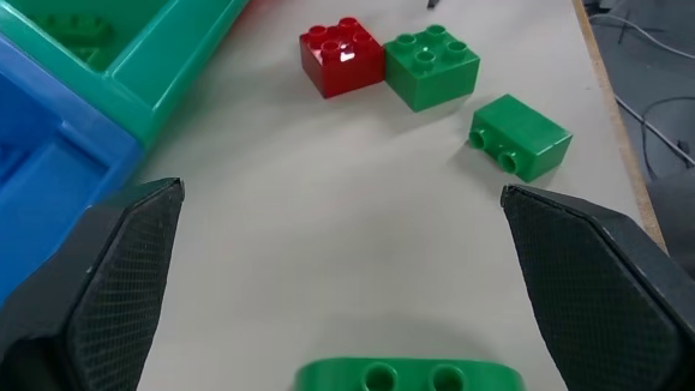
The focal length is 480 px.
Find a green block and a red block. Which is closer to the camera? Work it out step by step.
Green block: at (525, 142), depth ≈ 18.0 cm
Red block: at (341, 58), depth ≈ 22.5 cm
Depths: 18.0 < 22.5
Closer to the camera: green block
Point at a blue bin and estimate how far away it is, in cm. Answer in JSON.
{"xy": [64, 155], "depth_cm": 15.3}
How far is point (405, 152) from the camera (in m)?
0.202
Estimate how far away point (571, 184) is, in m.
0.178
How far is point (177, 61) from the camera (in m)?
0.202
